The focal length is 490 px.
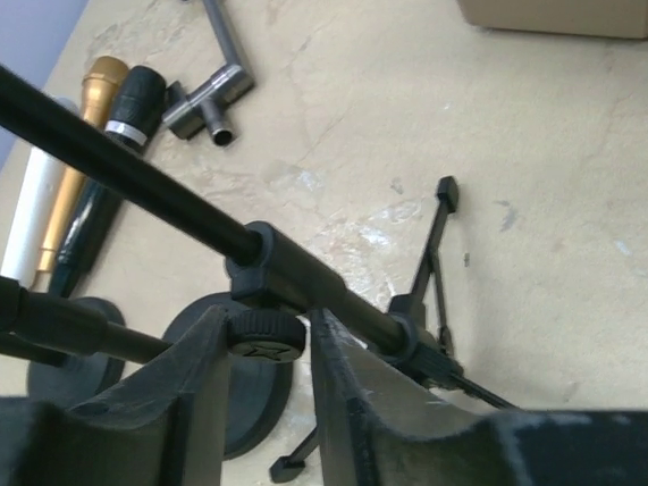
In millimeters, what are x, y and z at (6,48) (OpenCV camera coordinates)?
(-442, -272, 648)

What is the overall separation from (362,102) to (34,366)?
1.118 ft

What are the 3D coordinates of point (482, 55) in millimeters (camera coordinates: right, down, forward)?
(101, -120, 329)

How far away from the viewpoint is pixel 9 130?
0.09 meters

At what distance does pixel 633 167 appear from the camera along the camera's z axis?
26.1cm

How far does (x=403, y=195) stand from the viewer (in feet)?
1.03

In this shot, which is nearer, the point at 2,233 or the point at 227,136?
the point at 227,136

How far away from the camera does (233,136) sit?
411 millimetres

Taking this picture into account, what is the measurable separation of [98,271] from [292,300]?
0.35m

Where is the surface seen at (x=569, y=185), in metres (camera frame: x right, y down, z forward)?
(0.127, -0.030, 0.271)

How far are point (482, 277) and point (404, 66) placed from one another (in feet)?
0.55

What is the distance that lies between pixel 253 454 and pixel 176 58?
1.312 ft

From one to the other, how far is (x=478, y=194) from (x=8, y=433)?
284 mm

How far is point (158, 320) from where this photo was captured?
0.37m

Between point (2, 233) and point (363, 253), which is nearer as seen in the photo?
point (363, 253)

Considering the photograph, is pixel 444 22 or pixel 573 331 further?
pixel 444 22

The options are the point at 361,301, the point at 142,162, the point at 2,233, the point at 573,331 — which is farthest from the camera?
the point at 2,233

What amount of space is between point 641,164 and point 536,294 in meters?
0.08

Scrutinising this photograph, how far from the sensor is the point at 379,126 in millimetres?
345

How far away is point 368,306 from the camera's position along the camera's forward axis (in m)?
0.18

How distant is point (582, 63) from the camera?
0.29m

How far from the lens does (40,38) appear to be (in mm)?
685

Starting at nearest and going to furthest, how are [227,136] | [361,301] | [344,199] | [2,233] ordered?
[361,301], [344,199], [227,136], [2,233]
